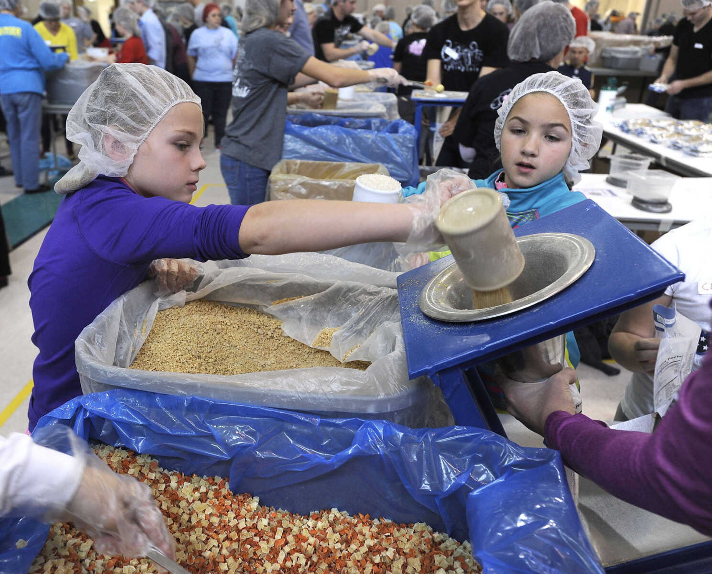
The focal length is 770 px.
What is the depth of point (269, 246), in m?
1.038
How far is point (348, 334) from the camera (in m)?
1.275
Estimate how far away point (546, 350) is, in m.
1.050
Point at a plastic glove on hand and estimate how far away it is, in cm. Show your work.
Position in the image: (431, 208)
Edge pixels: (409, 253), (452, 169)
Span in the image = √((452 - 409)² + (253 - 169)²) = 94 px
True span ≈ 13.3 cm
Depth = focal length · true span / span in the image = 770 · 13.3 / 94 = 108.9 cm
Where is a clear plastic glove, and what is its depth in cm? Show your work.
Position in the image: (108, 503)
Edge pixels: (38, 429), (171, 556)
Span in the image = √((171 - 38)² + (556 - 429)²) = 184 px
True span ≈ 20.8 cm
Depth = focal length · true span / span in the image = 770 · 20.8 / 184 = 87.0 cm
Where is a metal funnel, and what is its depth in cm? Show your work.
Position in the image: (525, 290)
Edge pixels: (423, 311), (594, 250)
Span in the image = √((594 - 423)² + (311 - 250)²) = 182 px
True span ≈ 24.3 cm
Depth = focal length · true span / span in the image = 770 · 24.3 / 182 = 102.8 cm
